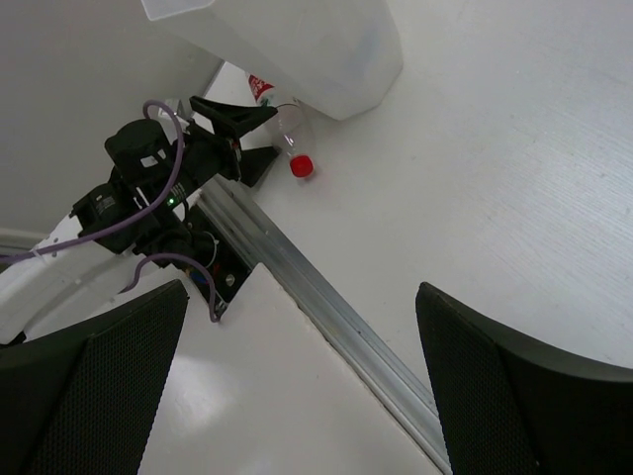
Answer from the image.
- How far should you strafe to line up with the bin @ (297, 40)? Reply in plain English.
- The arm's lateral step to align the jaws with the bin @ (297, 40) is 1.5 cm left.
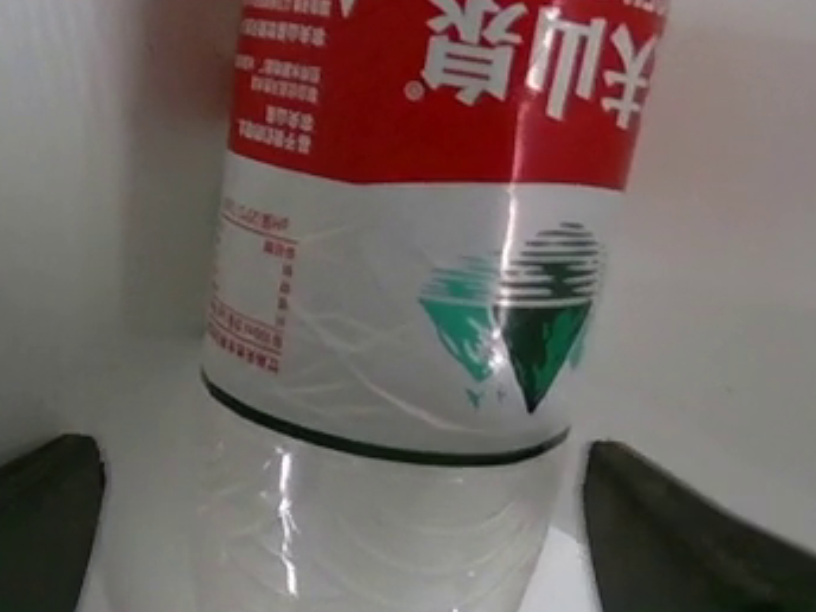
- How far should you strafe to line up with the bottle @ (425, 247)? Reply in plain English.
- The arm's lateral step to align the jaws with the bottle @ (425, 247) is 1.3 cm right.
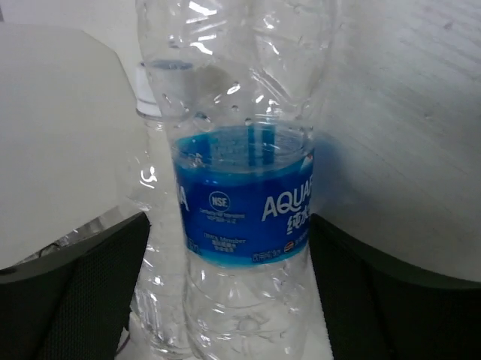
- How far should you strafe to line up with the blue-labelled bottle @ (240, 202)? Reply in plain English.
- The arm's lateral step to align the jaws with the blue-labelled bottle @ (240, 202) is 0.7 cm right.
